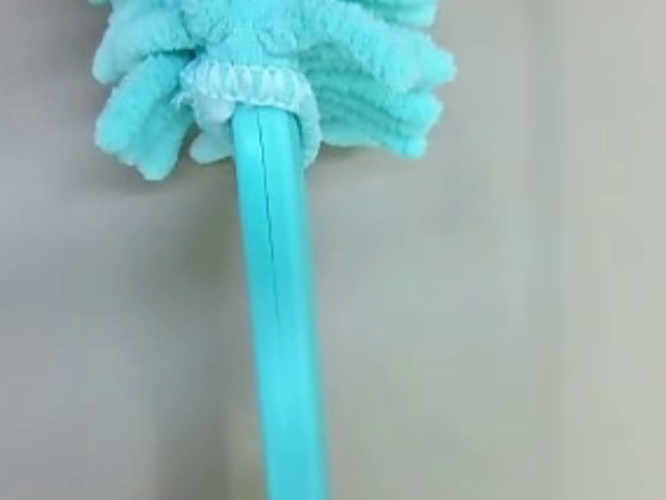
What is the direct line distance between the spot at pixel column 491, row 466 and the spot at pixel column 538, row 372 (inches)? 1
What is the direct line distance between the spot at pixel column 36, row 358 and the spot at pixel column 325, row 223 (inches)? 3
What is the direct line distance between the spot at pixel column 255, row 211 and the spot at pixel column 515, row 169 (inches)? 5
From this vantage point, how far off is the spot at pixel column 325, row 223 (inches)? 8
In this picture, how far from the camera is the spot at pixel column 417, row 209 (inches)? 9
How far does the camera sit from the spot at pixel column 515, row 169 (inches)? 9
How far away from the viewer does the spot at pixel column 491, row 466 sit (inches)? 9
